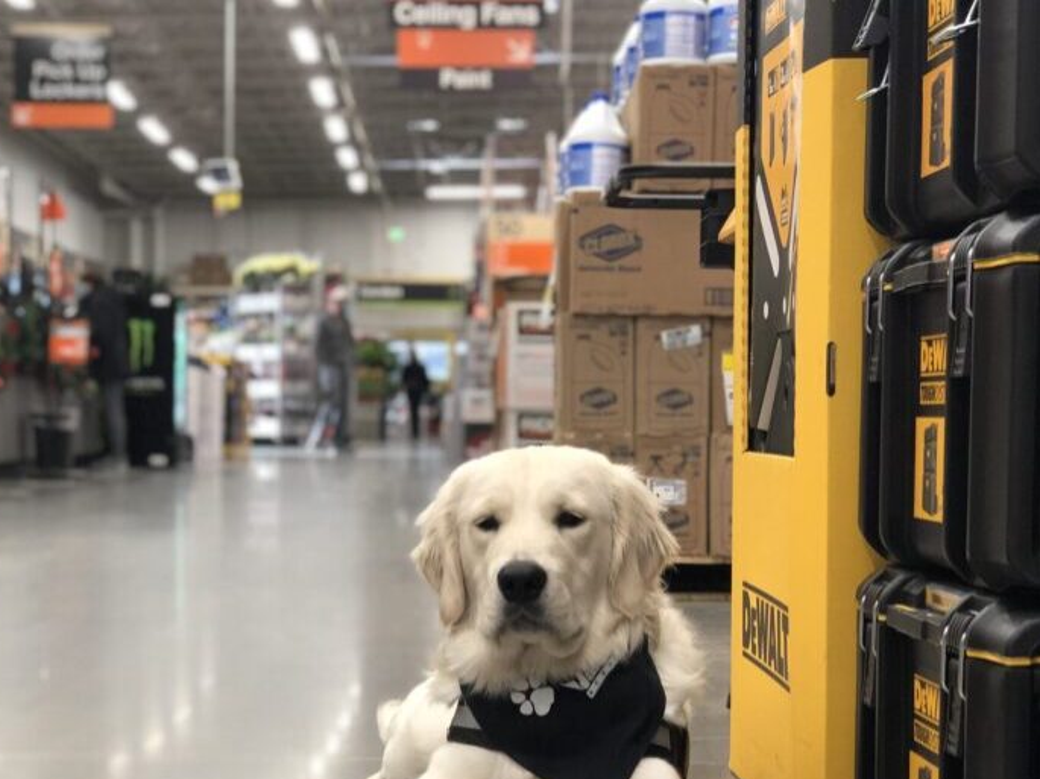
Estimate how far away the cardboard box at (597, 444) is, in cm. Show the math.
Endpoints: (556, 434), (634, 452)
Physical size: about 35.7 cm
Size in the image = sqrt((634 - 556)^2 + (452 - 434)^2) = 80 px
Focal length: about 1590 px
Distance from the camera = focal length * physical size / size in the image = 1590 * 35.7 / 80 = 709.5 cm
